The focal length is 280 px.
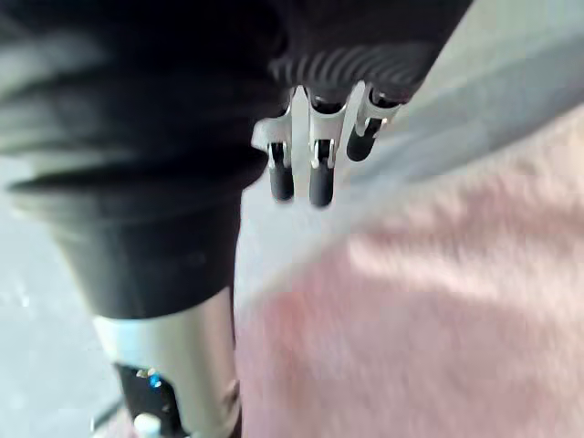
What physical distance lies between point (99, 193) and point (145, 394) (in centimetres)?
5.1

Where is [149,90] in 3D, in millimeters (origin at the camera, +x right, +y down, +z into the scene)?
(-22, -23, 45)

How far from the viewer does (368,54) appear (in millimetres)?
67

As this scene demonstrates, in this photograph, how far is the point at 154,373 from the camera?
0.216ft

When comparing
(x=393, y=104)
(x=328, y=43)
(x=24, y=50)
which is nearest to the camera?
(x=24, y=50)

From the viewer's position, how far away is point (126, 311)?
0.061 m

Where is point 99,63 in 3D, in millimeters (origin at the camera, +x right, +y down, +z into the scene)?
(-28, -25, 41)

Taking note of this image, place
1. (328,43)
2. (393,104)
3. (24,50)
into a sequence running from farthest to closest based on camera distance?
1. (393,104)
2. (328,43)
3. (24,50)

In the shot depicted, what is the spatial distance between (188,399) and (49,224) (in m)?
0.052

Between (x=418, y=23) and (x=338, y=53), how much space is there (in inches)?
0.70

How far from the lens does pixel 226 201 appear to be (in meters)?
0.061

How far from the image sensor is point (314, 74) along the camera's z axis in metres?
0.069

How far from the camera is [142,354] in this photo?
64 mm

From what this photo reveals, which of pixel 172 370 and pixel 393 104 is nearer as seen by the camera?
pixel 172 370

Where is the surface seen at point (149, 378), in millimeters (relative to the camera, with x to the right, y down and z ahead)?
(-33, 36, 66)

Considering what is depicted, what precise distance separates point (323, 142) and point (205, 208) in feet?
0.335

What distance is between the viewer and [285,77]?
6.3 centimetres

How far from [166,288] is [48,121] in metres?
0.037

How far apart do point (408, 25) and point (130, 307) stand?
87 millimetres

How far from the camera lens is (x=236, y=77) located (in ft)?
0.168

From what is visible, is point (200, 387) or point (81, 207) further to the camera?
point (200, 387)

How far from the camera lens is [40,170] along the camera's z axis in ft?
0.163
